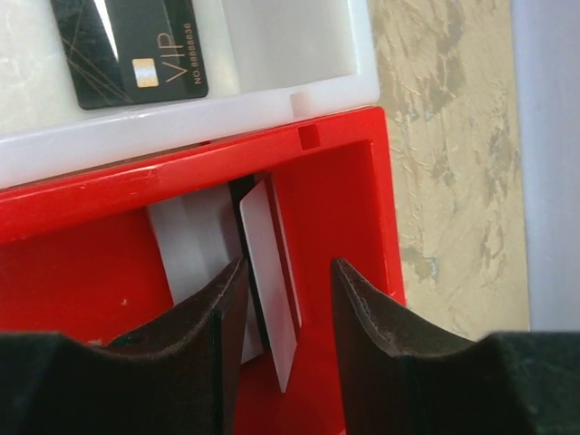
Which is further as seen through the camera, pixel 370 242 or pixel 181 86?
pixel 181 86

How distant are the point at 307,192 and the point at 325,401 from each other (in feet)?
0.292

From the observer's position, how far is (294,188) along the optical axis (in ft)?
0.578

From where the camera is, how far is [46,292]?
0.488ft

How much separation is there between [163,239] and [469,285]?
0.266 meters

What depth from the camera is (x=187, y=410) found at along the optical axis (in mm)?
63

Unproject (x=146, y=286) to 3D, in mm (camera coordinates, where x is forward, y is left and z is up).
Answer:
(170, 62, -30)

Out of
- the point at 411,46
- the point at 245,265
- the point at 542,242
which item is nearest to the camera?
the point at 245,265

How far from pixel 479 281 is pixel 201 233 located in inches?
10.54

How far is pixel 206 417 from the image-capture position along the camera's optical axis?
76 mm

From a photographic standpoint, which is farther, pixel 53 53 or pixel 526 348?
pixel 53 53

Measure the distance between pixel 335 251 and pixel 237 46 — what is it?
10.4 centimetres

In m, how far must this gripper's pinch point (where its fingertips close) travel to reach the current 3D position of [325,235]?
0.027

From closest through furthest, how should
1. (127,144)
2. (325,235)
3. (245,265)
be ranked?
(127,144)
(245,265)
(325,235)

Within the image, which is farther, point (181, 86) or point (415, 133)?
point (415, 133)

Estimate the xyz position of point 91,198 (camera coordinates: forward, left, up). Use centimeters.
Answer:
(8.8, 4.4, 0.4)

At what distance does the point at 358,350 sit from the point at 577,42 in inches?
14.56

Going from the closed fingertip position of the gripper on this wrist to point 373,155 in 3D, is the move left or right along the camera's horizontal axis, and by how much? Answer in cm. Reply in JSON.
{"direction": "right", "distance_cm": 2.9}

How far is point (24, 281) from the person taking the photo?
0.472 feet

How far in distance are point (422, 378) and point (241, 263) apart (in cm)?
9.3

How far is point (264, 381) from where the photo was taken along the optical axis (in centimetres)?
17.7

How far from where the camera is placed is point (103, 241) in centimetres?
15.9

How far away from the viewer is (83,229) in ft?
0.506

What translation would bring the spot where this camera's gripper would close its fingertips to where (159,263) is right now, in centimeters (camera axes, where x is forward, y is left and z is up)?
(2.3, 5.6, -0.2)

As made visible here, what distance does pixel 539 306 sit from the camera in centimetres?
40.6

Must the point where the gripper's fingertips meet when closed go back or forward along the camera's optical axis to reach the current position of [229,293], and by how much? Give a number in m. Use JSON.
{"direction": "back", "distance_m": 0.043}

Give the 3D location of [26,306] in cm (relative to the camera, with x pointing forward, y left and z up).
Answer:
(14.5, 9.8, -3.3)
